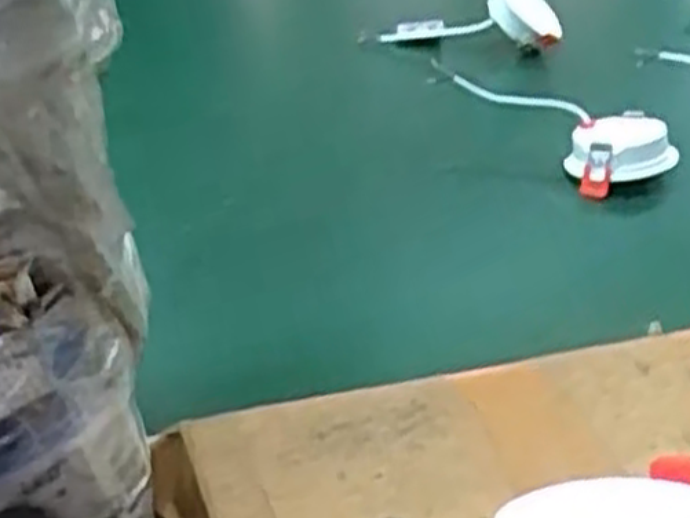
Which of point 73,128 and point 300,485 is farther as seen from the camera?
point 300,485

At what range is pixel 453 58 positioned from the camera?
3.006ft

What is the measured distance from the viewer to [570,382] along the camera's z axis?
1.530ft

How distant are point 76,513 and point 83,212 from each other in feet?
0.35

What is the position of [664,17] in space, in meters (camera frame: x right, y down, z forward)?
(0.339, -0.256, 1.118)

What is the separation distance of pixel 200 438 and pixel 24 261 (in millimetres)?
123

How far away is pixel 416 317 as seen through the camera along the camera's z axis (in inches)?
25.86

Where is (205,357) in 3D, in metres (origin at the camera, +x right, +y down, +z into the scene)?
(-0.081, 0.057, 0.610)

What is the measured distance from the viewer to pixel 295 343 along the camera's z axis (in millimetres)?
653

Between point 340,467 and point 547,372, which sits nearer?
point 340,467

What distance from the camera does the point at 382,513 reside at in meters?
0.39

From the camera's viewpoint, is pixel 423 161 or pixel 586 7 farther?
pixel 586 7

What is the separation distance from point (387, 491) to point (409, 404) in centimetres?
4.9

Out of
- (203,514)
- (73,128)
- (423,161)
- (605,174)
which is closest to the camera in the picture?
(73,128)

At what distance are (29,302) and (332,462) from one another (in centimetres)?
14.4

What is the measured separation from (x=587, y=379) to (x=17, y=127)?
27.5cm

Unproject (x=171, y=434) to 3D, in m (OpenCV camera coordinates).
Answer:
(-0.071, 0.072, 0.430)

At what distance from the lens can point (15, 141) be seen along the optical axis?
0.30 meters

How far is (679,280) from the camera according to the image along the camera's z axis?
717 mm

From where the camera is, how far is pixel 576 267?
0.69 metres

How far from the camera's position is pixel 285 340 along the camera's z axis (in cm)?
65.1

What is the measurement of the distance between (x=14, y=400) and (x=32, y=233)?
0.175 feet

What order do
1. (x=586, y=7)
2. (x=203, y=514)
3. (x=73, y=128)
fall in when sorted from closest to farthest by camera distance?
1. (x=73, y=128)
2. (x=203, y=514)
3. (x=586, y=7)
